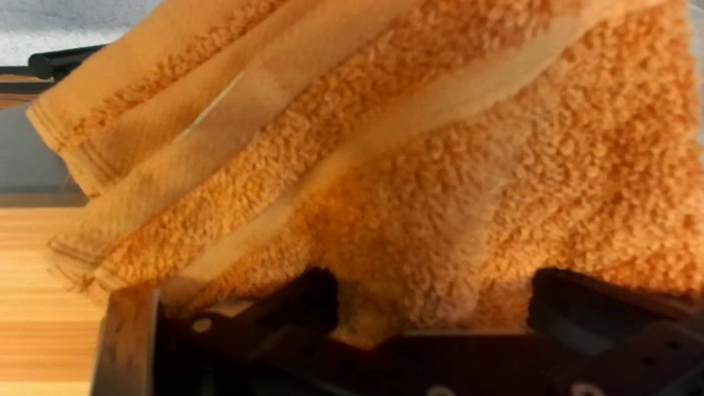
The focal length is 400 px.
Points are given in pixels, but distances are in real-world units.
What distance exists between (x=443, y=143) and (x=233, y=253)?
6.6 cm

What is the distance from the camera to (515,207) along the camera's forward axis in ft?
0.347

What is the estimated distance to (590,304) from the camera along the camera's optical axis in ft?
0.315

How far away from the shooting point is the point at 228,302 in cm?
11.6

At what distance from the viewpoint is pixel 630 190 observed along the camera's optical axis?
10.0cm

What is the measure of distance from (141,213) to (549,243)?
0.368ft

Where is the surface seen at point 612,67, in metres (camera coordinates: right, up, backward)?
(0.062, 0.031, -0.096)

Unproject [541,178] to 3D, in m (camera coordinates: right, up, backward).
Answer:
(0.048, 0.005, -0.102)

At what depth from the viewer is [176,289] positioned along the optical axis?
0.115 m

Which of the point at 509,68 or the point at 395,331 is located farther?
the point at 395,331

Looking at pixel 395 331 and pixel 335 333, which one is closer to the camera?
pixel 335 333

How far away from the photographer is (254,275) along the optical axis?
0.117m

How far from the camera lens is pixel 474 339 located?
94 mm

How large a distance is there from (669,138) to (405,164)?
63mm

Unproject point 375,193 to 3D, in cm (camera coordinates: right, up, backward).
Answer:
(0.6, 0.1, -10.4)

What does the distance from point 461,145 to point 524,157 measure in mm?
17

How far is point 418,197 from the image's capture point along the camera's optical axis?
0.102 m

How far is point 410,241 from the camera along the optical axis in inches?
4.18

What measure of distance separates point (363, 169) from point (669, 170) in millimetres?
74

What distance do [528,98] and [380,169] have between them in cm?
3.9

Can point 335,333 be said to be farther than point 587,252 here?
No
